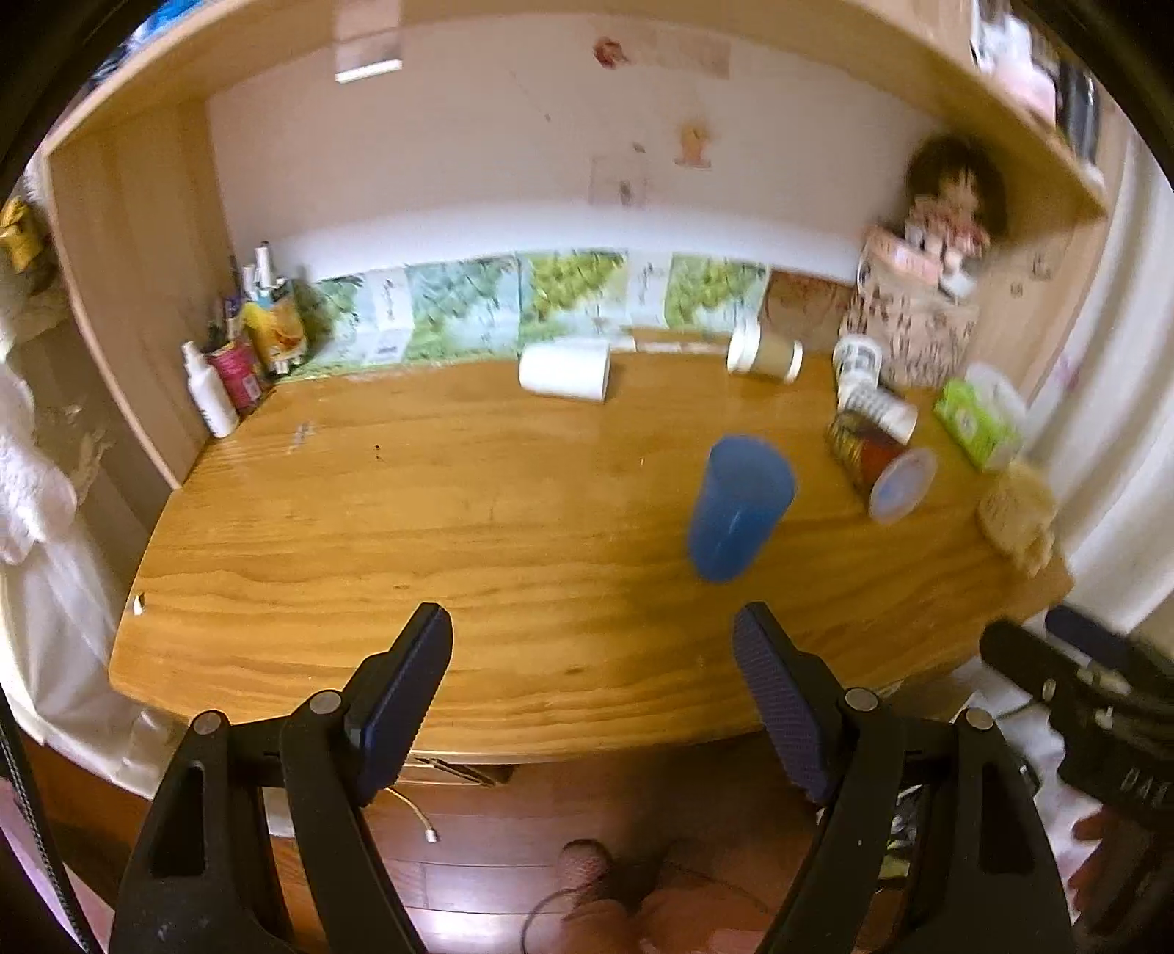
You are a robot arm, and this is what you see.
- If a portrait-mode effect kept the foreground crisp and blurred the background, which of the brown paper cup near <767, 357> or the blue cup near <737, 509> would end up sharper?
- The blue cup.
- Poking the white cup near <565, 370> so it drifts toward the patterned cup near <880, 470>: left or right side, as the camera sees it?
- Left.
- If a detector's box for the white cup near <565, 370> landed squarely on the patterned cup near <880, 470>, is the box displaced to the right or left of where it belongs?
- Right.
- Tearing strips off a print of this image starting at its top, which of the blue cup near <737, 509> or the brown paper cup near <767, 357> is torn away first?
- The brown paper cup.
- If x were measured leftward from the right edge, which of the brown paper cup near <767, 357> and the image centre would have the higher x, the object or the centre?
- The centre.
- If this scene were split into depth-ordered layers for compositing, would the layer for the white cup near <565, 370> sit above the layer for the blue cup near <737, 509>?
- No.
